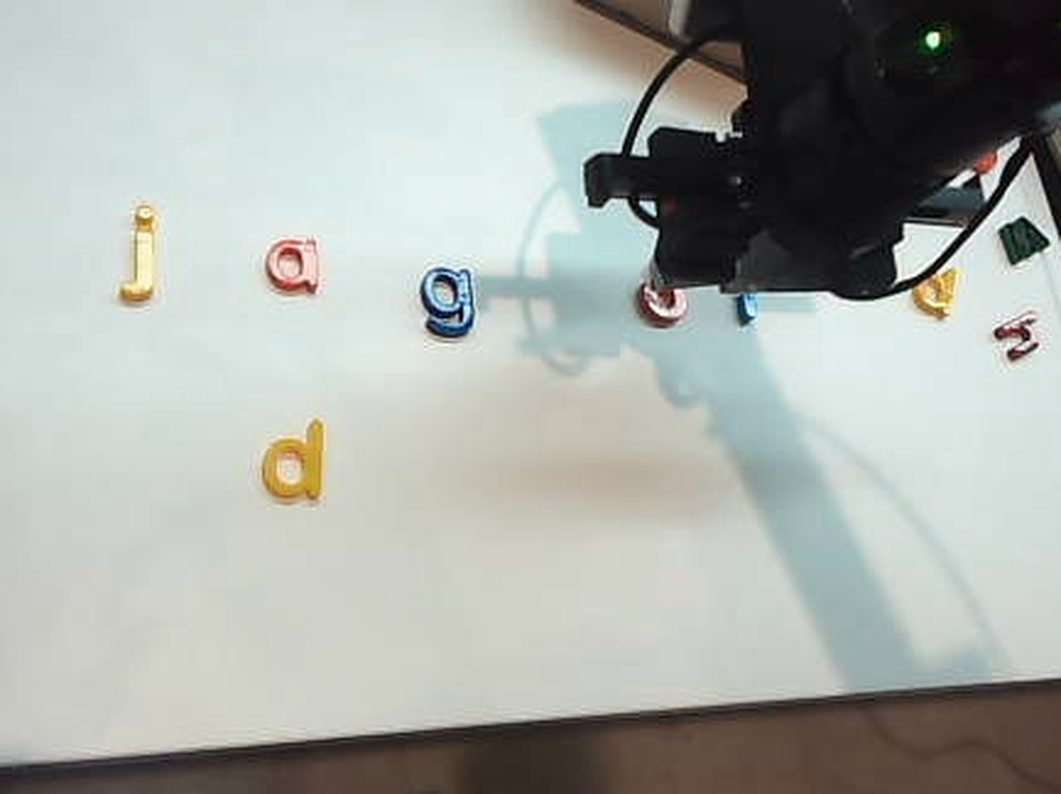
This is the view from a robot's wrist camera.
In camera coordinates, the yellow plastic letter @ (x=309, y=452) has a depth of 0.449 m.
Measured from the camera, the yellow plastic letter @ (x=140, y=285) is 0.445 m away.
